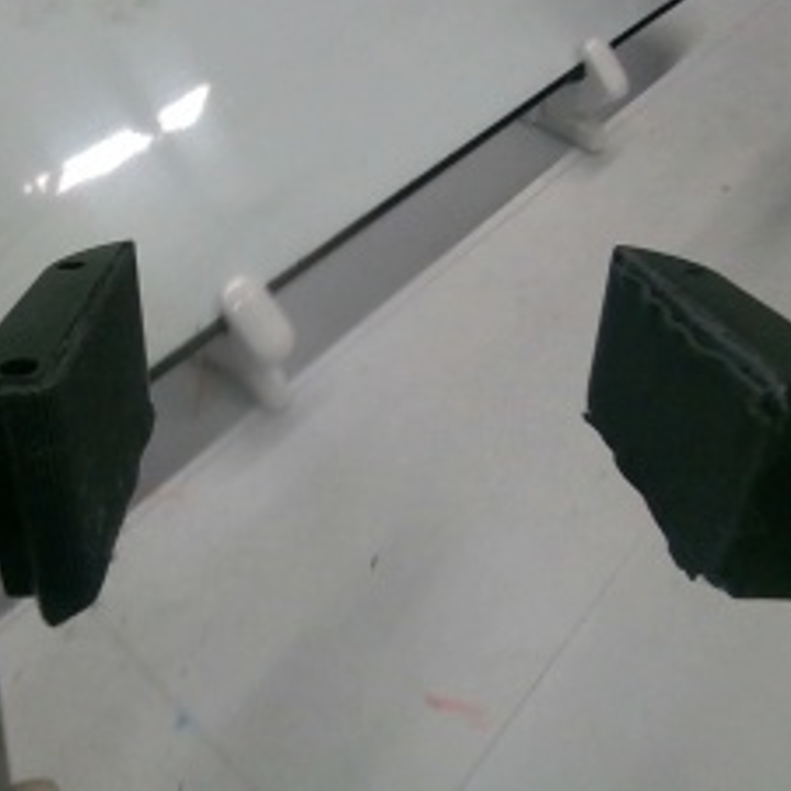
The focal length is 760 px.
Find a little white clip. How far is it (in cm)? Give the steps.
Position in the image: (257, 320)
Edge pixels: (237, 345), (293, 338)
Size in the image = √((293 − 237)² + (345 − 338)²) = 56 px
True size ≈ 1.4 cm
Depth = focal length × true size / size in the image = 760 × 1.4 / 56 = 19.0 cm
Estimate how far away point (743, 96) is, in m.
0.325
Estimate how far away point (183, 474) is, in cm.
19.4
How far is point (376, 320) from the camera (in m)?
0.231
